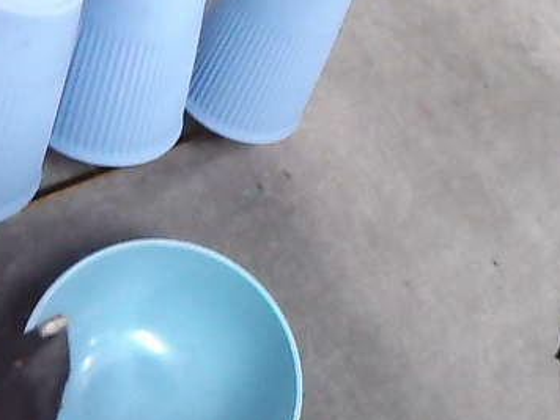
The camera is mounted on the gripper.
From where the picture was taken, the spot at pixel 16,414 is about 108 millimeters away.
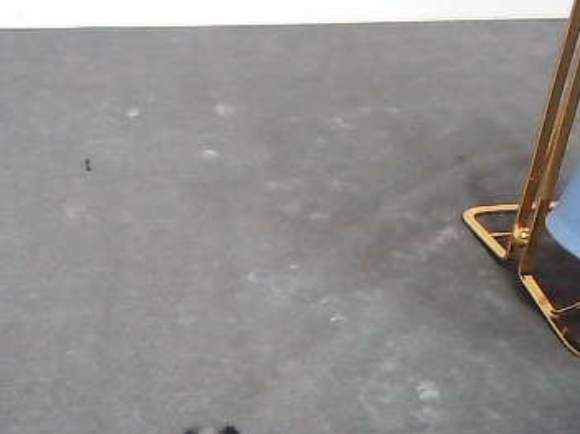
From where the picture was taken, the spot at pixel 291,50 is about 658 millimeters away.
